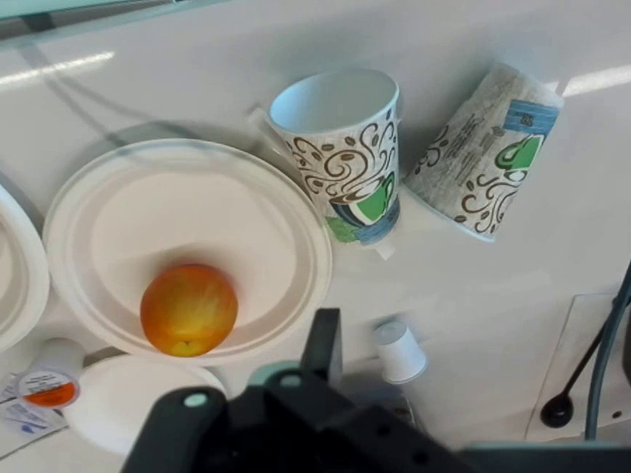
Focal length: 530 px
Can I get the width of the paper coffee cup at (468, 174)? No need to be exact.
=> ~7 cm
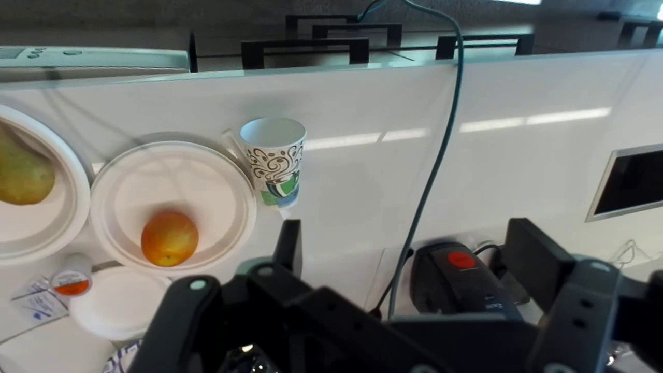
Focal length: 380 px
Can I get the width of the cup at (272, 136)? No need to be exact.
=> ~7 cm
